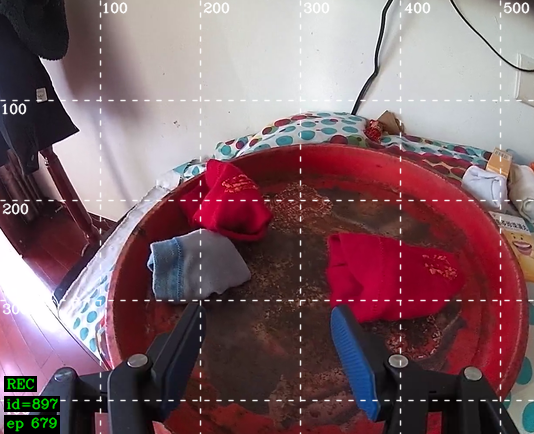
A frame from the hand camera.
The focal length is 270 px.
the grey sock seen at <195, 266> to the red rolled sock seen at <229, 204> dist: 59 millimetres
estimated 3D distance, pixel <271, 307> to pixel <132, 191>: 982 millimetres
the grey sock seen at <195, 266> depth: 183 millimetres
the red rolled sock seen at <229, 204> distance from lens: 216 millimetres
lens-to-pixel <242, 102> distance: 552 millimetres
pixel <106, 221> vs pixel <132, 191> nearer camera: pixel <132, 191>
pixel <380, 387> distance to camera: 62 millimetres
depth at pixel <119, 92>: 680 millimetres
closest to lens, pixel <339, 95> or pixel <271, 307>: pixel <271, 307>
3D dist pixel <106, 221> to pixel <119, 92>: 874 millimetres
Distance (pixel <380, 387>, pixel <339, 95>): 488 millimetres
